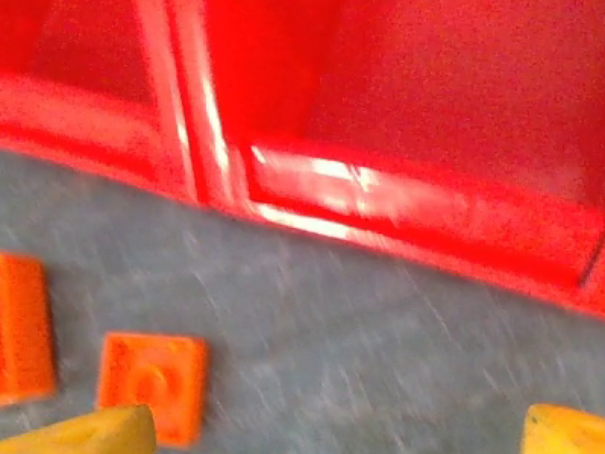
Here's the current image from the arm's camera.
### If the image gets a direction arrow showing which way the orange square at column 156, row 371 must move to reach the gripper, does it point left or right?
Right.

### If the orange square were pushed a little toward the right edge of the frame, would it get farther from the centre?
No.

